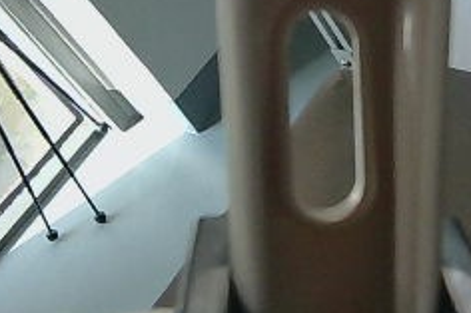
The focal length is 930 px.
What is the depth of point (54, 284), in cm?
208.6
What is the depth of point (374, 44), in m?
0.125
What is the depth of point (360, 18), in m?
0.124
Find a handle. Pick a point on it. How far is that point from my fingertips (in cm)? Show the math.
Where the fingertips would meet: at (330, 258), depth ≈ 15.9 cm
Handle: at (334, 282), depth ≈ 12.9 cm
Forward = object depth - fingertip depth = 12.9 - 15.9 = -3.0 cm
Right of the fingertips ≈ -0.2 cm
Down from the fingertips ≈ -0.4 cm
Total distance = √(forward² + right² + down²) = √((-3.0)² + (-0.2)² + (-0.4)²) = 3.0 cm
